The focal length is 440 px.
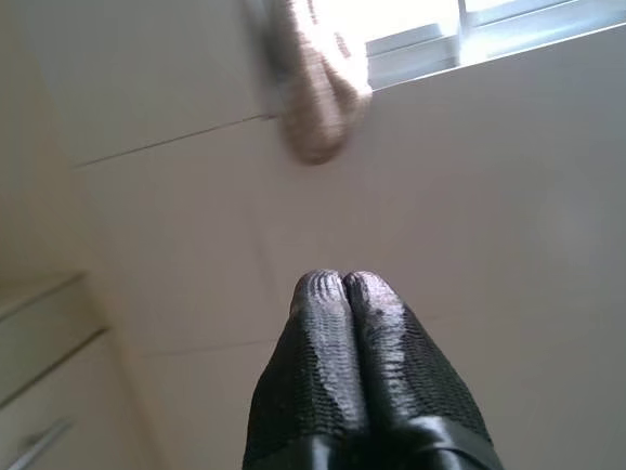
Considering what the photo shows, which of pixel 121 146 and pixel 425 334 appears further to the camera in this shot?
pixel 121 146

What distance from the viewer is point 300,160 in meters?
0.372

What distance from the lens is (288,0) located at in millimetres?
361

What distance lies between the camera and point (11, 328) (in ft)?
1.310

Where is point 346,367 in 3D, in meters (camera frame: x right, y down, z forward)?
(0.005, 0.019, 0.062)

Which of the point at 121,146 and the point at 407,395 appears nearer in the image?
the point at 407,395

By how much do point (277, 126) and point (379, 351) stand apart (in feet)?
1.194

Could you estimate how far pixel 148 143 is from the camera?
442mm

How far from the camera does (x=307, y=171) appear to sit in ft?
1.350

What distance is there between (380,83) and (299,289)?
16.35 inches

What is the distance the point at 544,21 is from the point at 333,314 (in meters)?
0.470

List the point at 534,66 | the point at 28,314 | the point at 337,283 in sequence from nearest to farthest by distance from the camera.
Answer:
the point at 337,283 < the point at 534,66 < the point at 28,314

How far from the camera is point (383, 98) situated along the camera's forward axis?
384 mm

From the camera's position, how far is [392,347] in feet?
0.211

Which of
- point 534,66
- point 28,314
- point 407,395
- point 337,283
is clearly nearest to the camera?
point 407,395

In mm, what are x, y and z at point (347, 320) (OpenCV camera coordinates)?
(6, 14, 71)

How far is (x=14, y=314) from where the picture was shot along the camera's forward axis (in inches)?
15.90

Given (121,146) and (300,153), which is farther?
(121,146)

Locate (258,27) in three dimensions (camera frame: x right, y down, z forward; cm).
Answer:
(-4.8, -18.3, 38.9)

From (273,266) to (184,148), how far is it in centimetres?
14.6

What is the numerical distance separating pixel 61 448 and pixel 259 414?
1.508 ft

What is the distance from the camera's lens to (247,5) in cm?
38.6
